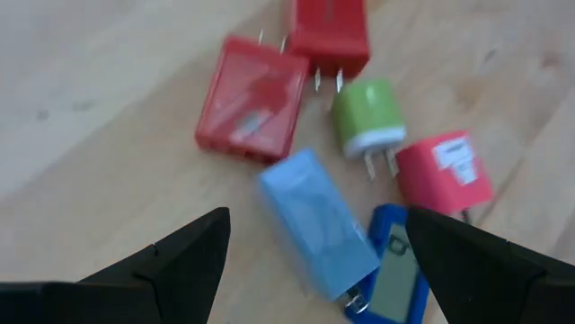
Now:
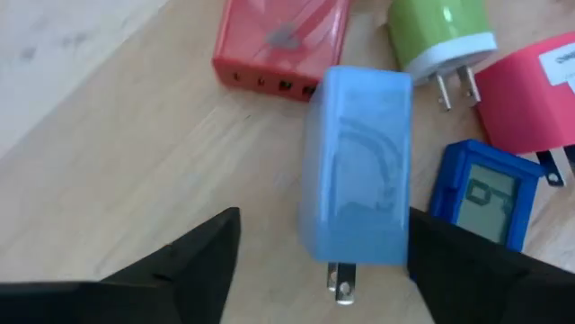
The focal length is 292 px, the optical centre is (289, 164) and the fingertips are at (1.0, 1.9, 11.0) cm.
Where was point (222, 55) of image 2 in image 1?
[202, 131]
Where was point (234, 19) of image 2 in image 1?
[214, 105]
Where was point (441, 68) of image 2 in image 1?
[368, 149]
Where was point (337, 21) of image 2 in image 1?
[290, 111]
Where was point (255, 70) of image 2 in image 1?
[227, 143]
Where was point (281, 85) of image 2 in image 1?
[246, 154]
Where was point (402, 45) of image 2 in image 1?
[342, 128]
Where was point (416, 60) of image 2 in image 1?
[351, 141]
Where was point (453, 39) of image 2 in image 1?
[377, 128]
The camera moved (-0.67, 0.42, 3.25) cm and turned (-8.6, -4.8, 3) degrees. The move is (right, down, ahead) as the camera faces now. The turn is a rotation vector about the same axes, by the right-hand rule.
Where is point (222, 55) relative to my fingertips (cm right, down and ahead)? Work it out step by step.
In image 1: (202, 131)
Lens distortion: small
With the camera's turn undone = (202, 131) rotated by (8.6, 4.8, -3) degrees = (223, 91)
Shift in y = 91 - 55 = 36 px
Pixels from centre = 91 - 164 = -73 px
Depth = (focal length * move down - pixels from centre * move ahead) / shift = (292 * 0.42 - (-73) * 3.25) / 36 = (122.64 - (-237.25)) / 36 = 359.89 / 36 = 10.0 cm
Right of the camera = (x - centre x) * depth / focal length = (222 - 289) * 10.0 / 292 = -2.3 cm
Down from the camera = (y - centre y) * depth / focal length = (55 - 164) * 10.0 / 292 = -3.7 cm
Offset = (right, down, depth) - fingertips = (-2.3, -3.7, 10.0) - (1.0, 1.9, 11.0) = (-3.3, -5.6, -1.0) cm
Between the fingers? no
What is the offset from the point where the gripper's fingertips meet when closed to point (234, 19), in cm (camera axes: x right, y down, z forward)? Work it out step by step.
In image 1: (214, 105)
Lens distortion: small
With the camera's turn undone = (214, 105) rotated by (8.6, 4.8, -3) degrees = (233, 63)
Shift in y = 63 - 19 = 44 px
Pixels from centre = 63 - 164 = -101 px
Depth = (focal length * move down - pixels from centre * move ahead) / shift = (292 * 0.42 - (-101) * 3.25) / 44 = (122.64 - (-328.25)) / 44 = 450.89 / 44 = 10.2 cm
Right of the camera = (x - centre x) * depth / focal length = (234 - 289) * 10.2 / 292 = -1.9 cm
Down from the camera = (y - centre y) * depth / focal length = (19 - 164) * 10.2 / 292 = -5.1 cm
Offset = (right, down, depth) - fingertips = (-1.9, -5.1, 10.2) - (1.0, 1.9, 11.0) = (-2.9, -7.0, -0.8) cm
Between the fingers? no
